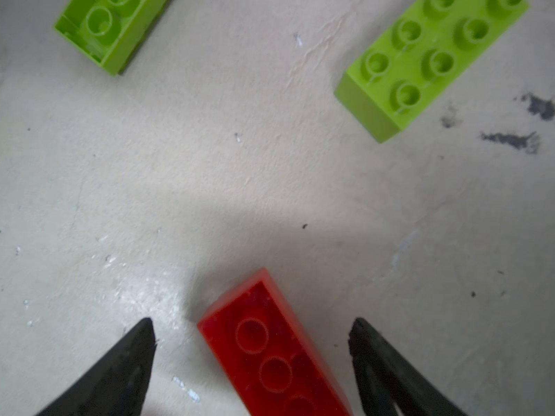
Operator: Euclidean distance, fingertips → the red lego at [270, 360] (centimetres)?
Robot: 1.2 centimetres
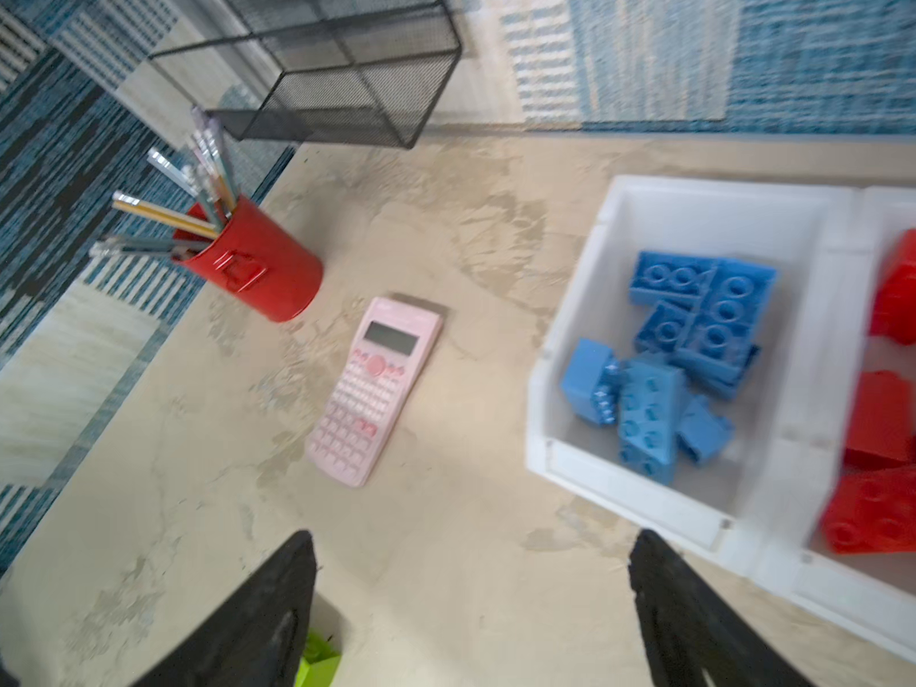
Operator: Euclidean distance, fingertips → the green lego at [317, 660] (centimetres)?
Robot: 24.2 centimetres
